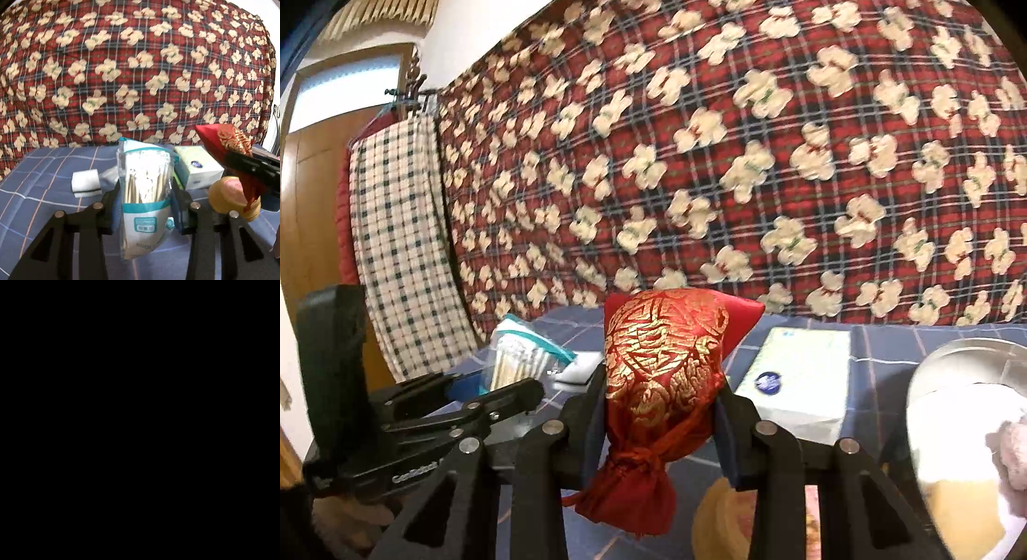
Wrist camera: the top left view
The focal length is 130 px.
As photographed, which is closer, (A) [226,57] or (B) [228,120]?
(A) [226,57]

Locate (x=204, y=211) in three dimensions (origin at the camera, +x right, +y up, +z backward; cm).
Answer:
(4.1, -4.5, -6.7)

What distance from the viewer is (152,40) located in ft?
1.083

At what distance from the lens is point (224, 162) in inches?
4.93

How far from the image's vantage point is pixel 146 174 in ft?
0.328

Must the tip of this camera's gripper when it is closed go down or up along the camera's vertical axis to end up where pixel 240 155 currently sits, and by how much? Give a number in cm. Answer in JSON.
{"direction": "up", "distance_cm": 2.7}

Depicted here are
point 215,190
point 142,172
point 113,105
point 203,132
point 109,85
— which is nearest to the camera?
point 142,172

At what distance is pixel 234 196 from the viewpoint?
0.164 metres

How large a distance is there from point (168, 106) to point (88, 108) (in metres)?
0.261

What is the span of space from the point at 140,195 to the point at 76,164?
0.303 m

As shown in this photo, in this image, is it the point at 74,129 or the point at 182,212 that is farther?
the point at 74,129

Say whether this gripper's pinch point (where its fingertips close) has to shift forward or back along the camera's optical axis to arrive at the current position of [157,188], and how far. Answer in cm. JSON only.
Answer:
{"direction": "back", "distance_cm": 3.1}

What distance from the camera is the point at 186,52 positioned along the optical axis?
1.168ft

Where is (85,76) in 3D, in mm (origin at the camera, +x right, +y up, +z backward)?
(-167, 195, -340)

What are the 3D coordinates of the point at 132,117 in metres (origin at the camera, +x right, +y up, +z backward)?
(-0.024, 0.075, -0.425)

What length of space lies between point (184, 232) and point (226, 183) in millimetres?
195

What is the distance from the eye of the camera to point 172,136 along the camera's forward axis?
1.621 ft

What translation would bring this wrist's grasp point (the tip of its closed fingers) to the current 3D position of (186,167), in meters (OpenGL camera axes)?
(0.093, -0.015, -0.137)

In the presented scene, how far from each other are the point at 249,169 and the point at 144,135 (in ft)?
1.258

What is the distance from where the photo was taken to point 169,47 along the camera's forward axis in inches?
13.56

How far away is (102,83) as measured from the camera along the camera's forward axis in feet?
1.184

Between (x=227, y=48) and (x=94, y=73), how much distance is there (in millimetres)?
538

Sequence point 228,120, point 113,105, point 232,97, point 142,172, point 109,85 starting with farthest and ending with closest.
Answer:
1. point 228,120
2. point 232,97
3. point 113,105
4. point 109,85
5. point 142,172

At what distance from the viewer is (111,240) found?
149 mm

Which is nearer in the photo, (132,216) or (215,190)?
(132,216)

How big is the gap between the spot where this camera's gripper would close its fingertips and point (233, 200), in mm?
156

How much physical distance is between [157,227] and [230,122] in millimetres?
620
